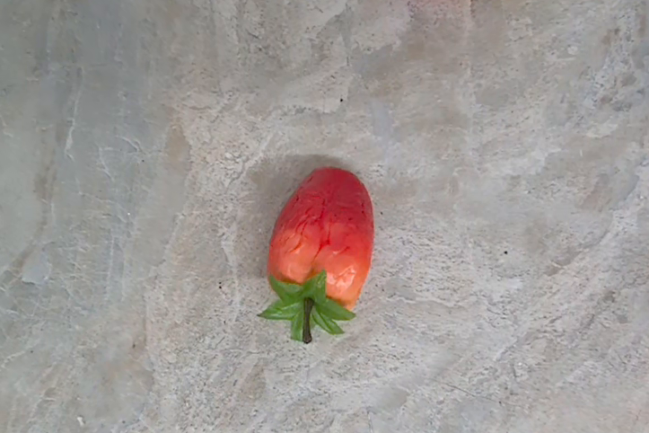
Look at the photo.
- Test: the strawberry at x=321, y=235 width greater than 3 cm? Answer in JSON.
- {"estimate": true}
